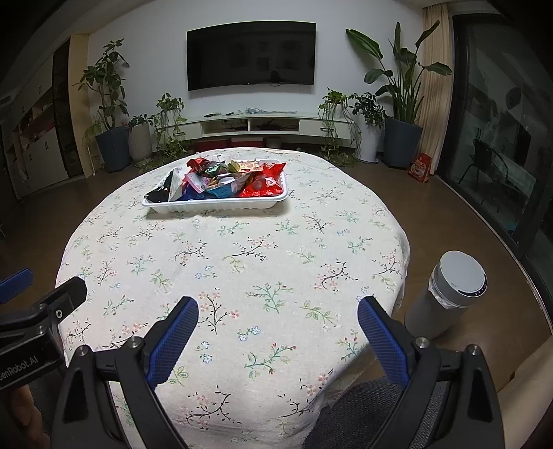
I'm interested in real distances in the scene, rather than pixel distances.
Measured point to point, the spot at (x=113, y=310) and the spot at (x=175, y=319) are 204 millimeters apart.
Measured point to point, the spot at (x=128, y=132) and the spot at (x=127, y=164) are 437 millimeters apart.
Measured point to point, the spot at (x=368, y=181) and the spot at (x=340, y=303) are 1822 millimeters apart.
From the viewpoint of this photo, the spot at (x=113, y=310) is 199 millimeters away.
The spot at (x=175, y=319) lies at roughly 85 millimeters from the camera.
